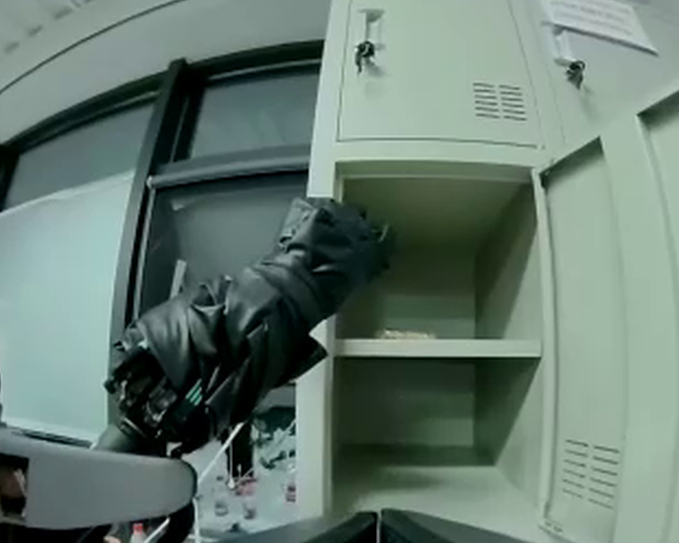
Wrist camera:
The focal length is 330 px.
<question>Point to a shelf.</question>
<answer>column 428, row 344</answer>
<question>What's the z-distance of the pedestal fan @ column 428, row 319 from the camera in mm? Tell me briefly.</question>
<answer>I don't see a pedestal fan.</answer>
